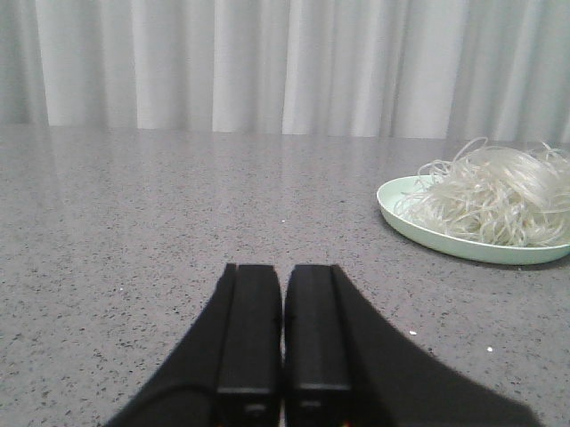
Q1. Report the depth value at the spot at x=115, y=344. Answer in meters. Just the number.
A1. 0.246

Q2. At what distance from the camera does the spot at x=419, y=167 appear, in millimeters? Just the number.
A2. 615

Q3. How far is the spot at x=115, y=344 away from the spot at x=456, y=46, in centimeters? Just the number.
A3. 72.3

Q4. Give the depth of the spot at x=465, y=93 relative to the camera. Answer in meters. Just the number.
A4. 0.801

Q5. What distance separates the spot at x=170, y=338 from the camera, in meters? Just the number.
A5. 0.253

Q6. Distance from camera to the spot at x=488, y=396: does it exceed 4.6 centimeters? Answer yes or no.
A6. yes

